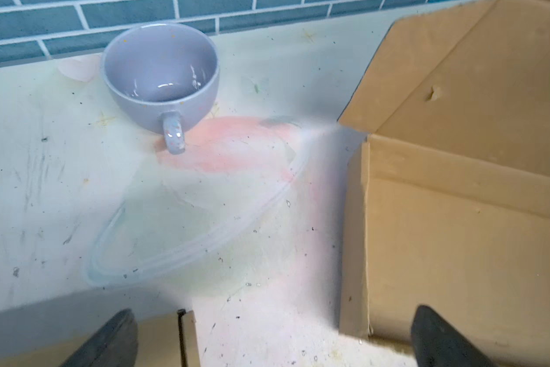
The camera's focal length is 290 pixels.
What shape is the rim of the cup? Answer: The rim is round.
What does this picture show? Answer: It shows a light purple cup and an open cardboard box on a stained white surface in front of a blue brick-patterned wall.
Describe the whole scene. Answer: A pale purple cup stands on a white surface with faded pink and green markings, near a blue wall with a white brick pattern. An open brown cardboard box is on the right, and part of another piece of cardboard shows at the bottom left. Two dark gripper tips are visible at the bottom edge.
Judging by the image, how wide do you think the lavender cup at (x=161, y=76) is? Tell me briefly. Answer: Around 126 mm, I'd say.
